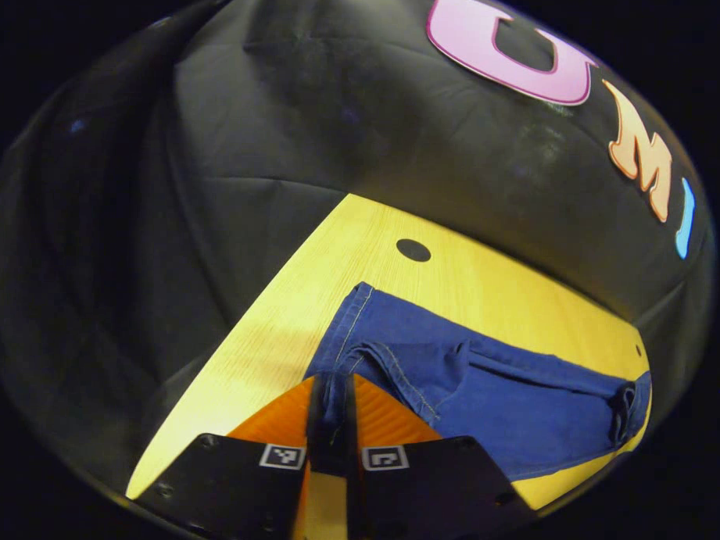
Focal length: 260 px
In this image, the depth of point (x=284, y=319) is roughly 0.21 m.
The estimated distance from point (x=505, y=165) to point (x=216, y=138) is 0.52 m.
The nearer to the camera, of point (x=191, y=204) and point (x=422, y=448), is point (x=422, y=448).
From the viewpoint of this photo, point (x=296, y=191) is 0.47 m away.
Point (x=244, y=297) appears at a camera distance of 0.60 m.
